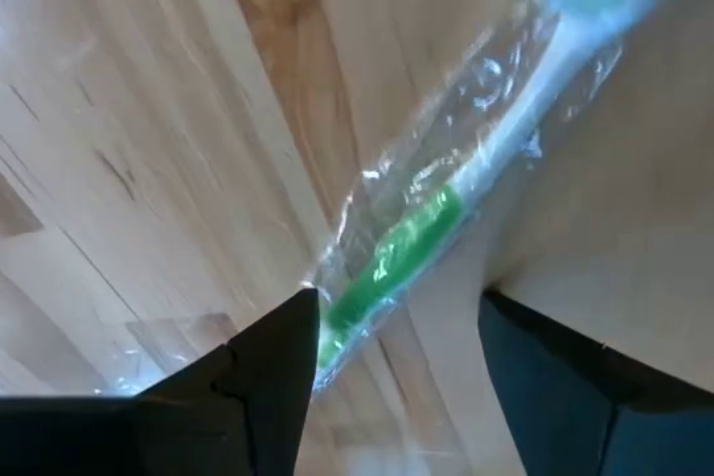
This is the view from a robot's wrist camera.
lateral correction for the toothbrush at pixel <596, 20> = right
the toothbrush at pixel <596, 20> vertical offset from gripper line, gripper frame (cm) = 6.5 up
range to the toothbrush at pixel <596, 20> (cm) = 6.4
